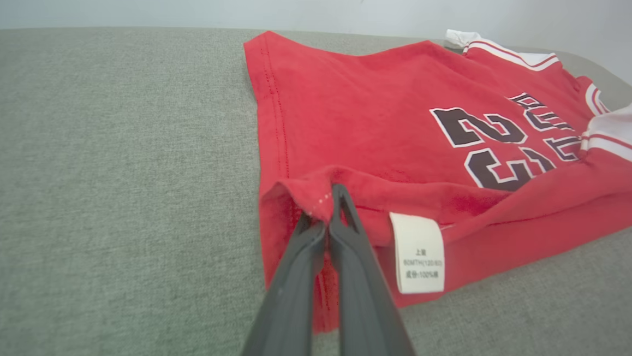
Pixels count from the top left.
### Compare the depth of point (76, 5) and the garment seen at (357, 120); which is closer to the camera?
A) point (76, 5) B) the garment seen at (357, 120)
B

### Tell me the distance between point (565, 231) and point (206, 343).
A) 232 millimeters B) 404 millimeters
A

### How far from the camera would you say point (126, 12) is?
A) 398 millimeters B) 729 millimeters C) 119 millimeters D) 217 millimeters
A

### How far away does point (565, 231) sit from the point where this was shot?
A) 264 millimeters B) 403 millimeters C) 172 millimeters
C

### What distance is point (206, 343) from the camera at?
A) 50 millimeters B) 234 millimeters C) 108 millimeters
C

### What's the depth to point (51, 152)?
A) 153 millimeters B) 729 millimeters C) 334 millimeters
A

